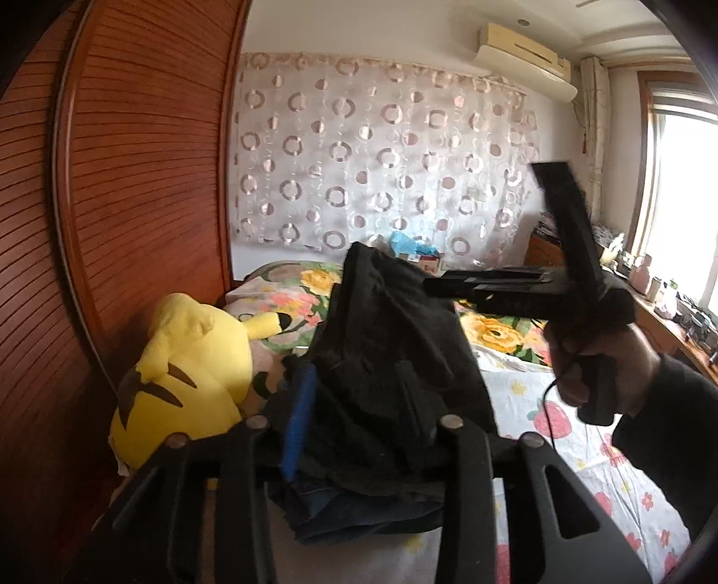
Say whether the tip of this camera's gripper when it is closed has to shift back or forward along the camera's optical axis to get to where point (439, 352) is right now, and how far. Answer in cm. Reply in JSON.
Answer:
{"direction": "forward", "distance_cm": 9.0}

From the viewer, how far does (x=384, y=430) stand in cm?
13.9

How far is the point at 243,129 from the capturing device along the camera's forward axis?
1.546m

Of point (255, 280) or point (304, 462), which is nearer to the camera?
point (304, 462)

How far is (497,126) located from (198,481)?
2222 mm

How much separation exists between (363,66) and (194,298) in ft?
5.749

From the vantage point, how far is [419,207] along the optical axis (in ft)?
6.124

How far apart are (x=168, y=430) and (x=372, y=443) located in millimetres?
331

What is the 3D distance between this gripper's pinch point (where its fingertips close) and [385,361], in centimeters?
8.3

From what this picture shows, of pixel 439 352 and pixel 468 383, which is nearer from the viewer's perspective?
pixel 468 383

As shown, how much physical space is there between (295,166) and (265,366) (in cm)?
152.6

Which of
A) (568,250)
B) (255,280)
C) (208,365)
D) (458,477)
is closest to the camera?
(458,477)

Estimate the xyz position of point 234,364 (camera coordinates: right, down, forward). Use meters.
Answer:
(-0.240, 0.129, 0.492)

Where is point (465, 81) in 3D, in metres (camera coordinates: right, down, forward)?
(0.770, -1.525, 1.378)

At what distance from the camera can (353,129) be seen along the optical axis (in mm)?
1591

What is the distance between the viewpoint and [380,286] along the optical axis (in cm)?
26.9

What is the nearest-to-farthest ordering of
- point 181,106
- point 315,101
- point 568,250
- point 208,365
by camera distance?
point 568,250, point 208,365, point 181,106, point 315,101

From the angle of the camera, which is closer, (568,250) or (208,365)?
(568,250)

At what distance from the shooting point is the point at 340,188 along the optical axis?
178.9cm

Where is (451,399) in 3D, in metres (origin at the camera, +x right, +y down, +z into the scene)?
(0.071, 0.075, 0.187)

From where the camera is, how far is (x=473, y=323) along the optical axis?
3.444 ft

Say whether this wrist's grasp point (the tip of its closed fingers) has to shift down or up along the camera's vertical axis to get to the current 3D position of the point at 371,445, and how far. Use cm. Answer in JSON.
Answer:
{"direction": "down", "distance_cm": 4.6}

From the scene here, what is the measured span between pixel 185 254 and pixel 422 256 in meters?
1.485

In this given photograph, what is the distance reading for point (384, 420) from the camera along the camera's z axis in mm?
140

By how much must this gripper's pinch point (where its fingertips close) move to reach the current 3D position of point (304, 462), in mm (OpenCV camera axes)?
(-31, 64, 12)

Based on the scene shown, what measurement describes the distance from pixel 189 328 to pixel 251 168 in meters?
1.664

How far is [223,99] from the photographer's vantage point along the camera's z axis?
2.313ft
